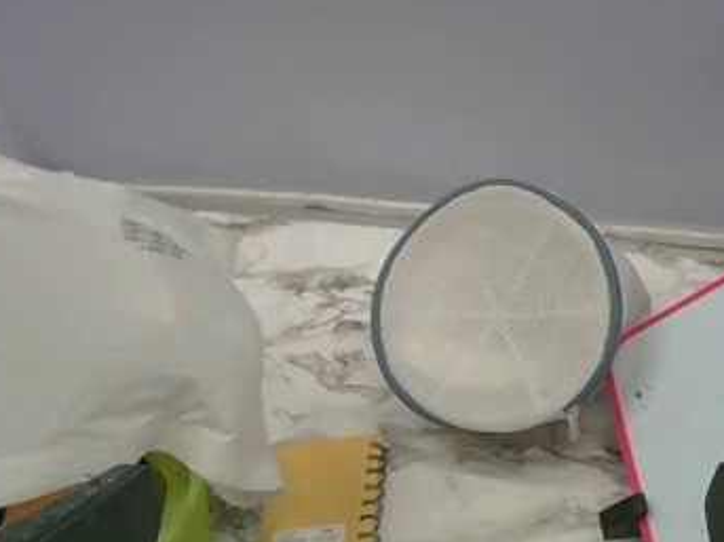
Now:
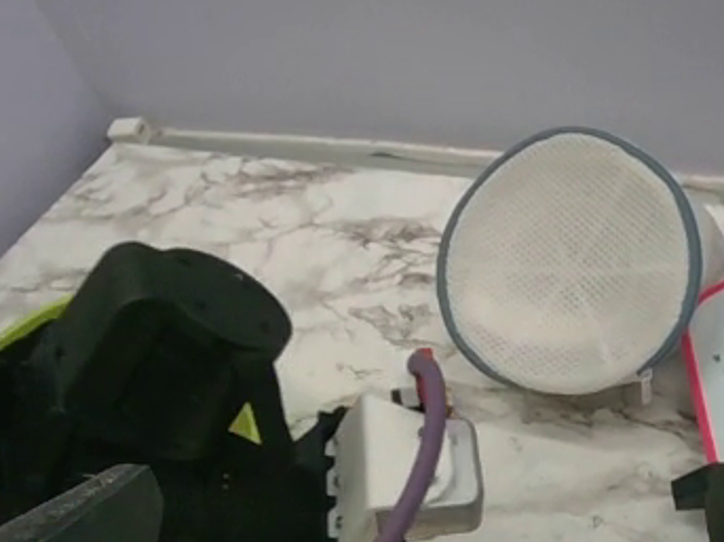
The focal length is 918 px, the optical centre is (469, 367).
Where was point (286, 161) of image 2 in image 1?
[219, 213]
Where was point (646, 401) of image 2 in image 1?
[574, 438]
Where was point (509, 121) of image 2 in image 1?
[438, 175]
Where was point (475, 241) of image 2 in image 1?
[407, 287]
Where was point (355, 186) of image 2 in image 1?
[289, 237]
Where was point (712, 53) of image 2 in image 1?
[627, 111]
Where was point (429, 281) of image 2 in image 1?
[363, 328]
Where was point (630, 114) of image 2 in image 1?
[552, 168]
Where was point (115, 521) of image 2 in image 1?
on the gripper
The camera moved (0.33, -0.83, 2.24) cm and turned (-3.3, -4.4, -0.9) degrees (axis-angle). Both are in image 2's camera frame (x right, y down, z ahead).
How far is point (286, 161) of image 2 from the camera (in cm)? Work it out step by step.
Same point in image 1: (219, 213)
Lens distortion: small
Without the rotation = (219, 213) rotated by (3.3, 4.4, 0.9) degrees = (294, 158)
Parallax in x = 294 − 286 = 8 px, too small to triangulate
Depth by eye ≈ 86.8 cm
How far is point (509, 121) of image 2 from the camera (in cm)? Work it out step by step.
Same point in image 1: (438, 175)
Lens distortion: small
Without the rotation = (438, 175) rotated by (3.3, 4.4, 0.9) degrees = (512, 119)
Parallax in x = 512 − 509 = 3 px, too small to triangulate
Depth by eye ≈ 77.9 cm
